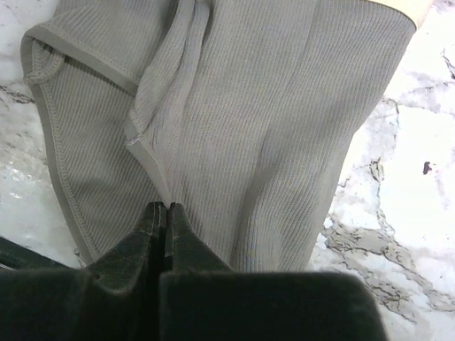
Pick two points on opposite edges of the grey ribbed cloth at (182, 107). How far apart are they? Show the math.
Real span: about 15.9 cm
Edges: (36, 99), (364, 119)
Apparent span = sqrt((364 - 36)^2 + (119 - 99)^2) = 329 px
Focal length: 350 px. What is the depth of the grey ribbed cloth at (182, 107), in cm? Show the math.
Distance from the camera = focal length * real span / apparent span = 350 * 15.9 / 329 = 16.9 cm
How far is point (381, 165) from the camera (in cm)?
19.5
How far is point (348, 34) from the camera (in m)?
0.17
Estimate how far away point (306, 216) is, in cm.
17.2
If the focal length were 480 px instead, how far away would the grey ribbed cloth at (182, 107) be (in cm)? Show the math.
Distance from the camera = focal length * real span / apparent span = 480 * 15.9 / 329 = 23.2 cm
